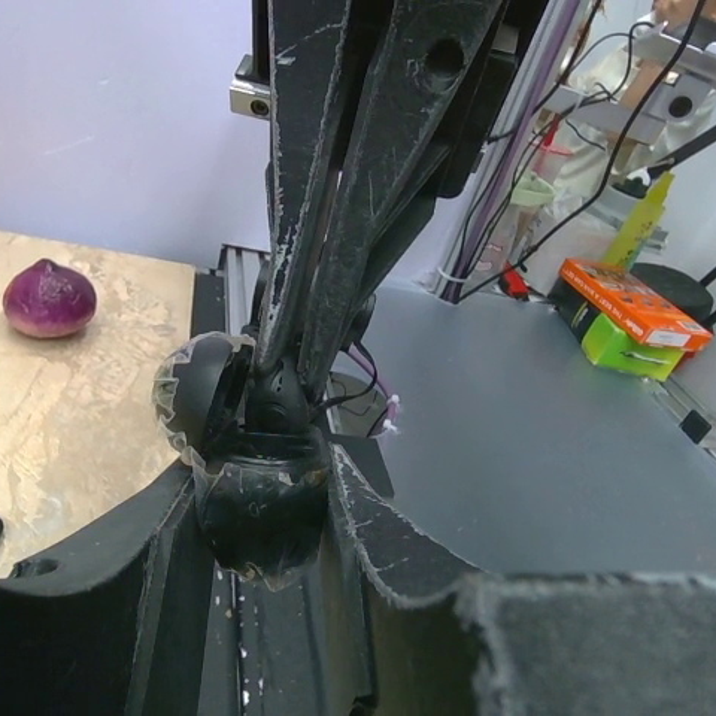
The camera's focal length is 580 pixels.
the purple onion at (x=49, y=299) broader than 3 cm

Yes

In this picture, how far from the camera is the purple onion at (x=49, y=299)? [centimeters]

48.0 cm or so.

